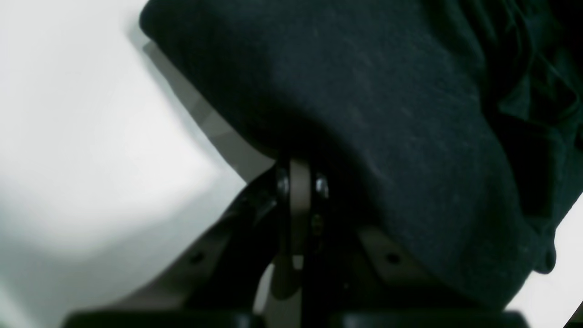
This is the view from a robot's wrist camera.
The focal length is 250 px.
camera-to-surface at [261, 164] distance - 12.6 cm.
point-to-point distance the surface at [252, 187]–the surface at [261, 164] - 3.2 cm.
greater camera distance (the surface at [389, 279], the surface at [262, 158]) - The surface at [262, 158].
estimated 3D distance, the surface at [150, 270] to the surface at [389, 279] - 10.4 cm.
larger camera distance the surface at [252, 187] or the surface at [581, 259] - The surface at [581, 259].
